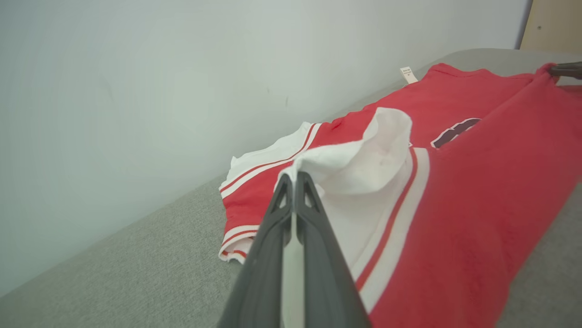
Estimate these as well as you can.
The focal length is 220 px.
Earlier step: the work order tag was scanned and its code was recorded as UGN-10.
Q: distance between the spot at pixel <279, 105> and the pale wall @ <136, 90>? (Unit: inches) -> 9.8 inches
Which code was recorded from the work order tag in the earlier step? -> UGN-10
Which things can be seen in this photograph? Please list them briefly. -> Red and white fabric item, gripper fingers, grey surface, pale wall
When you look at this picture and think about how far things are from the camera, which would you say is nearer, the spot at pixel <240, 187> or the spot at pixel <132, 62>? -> The spot at pixel <240, 187>
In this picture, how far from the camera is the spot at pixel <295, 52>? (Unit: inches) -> 17.0 inches
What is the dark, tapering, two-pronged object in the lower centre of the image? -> It is a pair of gripper fingers.
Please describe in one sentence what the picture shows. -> A gripper is at a raised fold of a red and white fabric item that lies on a grey surface in front of a pale wall.
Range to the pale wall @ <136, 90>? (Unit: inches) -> 12.9 inches
